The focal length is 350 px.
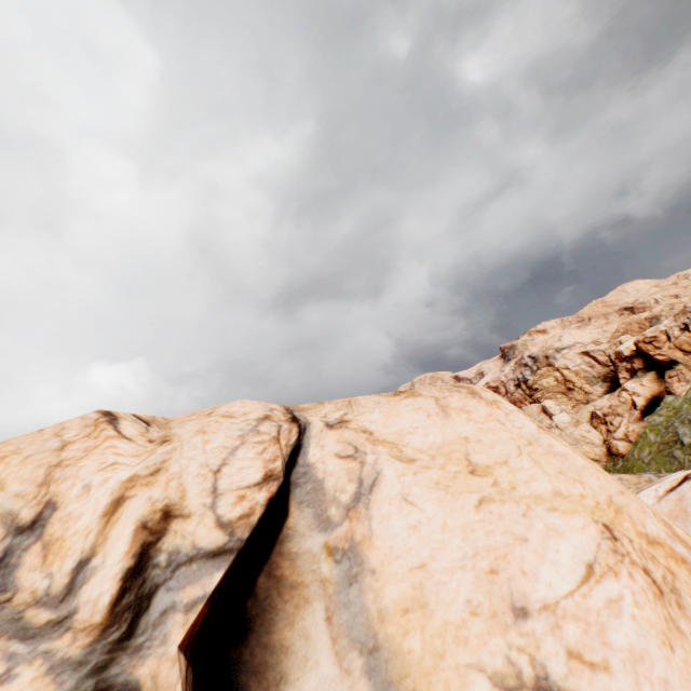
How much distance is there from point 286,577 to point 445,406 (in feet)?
20.2

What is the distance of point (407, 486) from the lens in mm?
7059

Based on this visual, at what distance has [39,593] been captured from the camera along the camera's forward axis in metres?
3.94

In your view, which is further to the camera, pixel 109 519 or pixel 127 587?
pixel 109 519

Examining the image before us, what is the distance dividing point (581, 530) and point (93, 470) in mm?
8288

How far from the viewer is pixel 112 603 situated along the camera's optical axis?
12.8 ft

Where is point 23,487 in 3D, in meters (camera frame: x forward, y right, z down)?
(4.70, -4.39, 1.93)

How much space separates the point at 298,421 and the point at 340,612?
369 cm

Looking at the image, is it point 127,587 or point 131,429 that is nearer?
point 127,587

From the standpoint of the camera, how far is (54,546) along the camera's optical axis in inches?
167

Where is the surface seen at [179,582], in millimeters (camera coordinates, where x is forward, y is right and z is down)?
(4195, -2012, 2878)

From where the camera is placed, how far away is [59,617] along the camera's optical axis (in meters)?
3.77

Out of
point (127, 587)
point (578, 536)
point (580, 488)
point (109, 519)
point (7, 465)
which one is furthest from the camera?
point (580, 488)

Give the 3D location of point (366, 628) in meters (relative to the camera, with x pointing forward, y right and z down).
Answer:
(5.00, 0.30, 4.10)

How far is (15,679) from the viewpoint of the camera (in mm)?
3209

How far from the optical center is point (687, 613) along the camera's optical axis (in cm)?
551

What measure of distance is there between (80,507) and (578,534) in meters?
8.07

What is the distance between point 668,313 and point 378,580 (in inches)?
2026

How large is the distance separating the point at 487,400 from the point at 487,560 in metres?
5.55

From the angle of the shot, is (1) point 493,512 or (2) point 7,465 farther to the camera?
(1) point 493,512

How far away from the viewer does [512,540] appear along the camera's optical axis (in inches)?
244

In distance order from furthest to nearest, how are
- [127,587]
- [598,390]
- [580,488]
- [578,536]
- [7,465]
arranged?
[598,390]
[580,488]
[578,536]
[7,465]
[127,587]

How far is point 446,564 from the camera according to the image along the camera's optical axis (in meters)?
5.78
